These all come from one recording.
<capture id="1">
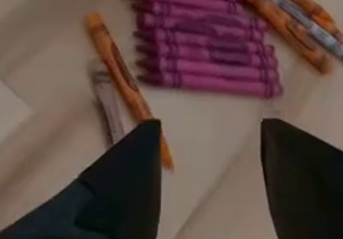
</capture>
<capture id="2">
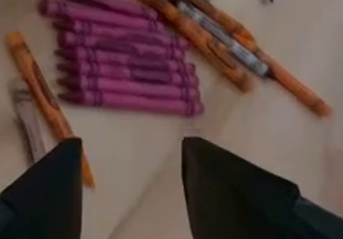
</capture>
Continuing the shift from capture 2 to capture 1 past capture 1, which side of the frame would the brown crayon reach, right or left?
Right
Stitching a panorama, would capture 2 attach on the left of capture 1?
No
